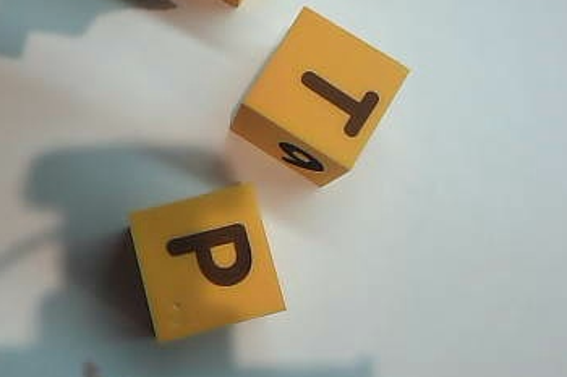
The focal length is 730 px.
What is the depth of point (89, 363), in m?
0.317
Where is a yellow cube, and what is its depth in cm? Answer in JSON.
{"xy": [200, 246], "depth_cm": 28.0}
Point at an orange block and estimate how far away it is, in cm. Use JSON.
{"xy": [311, 112], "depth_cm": 29.4}
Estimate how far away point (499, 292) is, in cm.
33.2
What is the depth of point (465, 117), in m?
0.350
